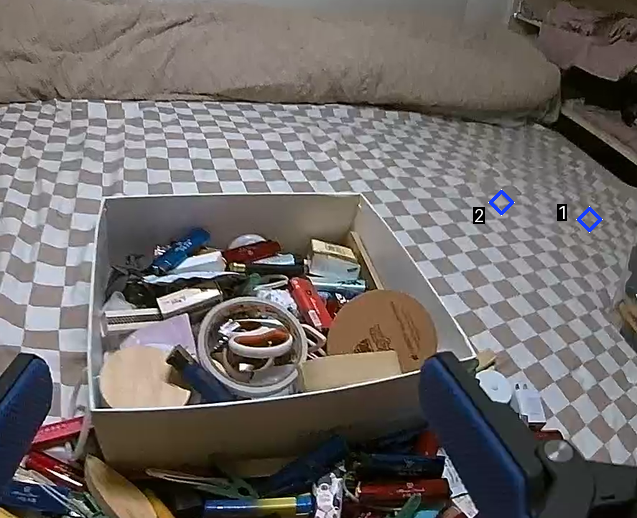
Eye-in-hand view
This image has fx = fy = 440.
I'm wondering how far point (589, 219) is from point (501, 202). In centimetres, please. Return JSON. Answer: {"estimate_cm": 28.1}
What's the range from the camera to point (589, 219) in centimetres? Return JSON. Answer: {"estimate_cm": 92.9}
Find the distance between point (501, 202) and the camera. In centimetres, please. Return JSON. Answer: {"estimate_cm": 88.3}
